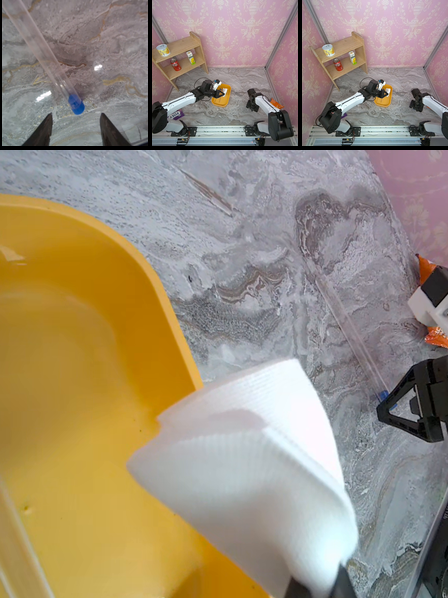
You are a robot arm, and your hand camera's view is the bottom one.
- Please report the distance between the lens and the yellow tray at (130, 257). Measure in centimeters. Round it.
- 20 centimeters from the camera.
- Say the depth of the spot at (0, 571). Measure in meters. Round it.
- Estimated at 0.20 meters.
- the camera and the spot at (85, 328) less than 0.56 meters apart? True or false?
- true
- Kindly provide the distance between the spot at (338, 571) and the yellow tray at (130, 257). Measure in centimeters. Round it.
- Around 18 centimeters.
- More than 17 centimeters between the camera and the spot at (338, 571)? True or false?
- false
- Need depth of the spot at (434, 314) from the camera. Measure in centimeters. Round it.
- Around 28 centimeters.
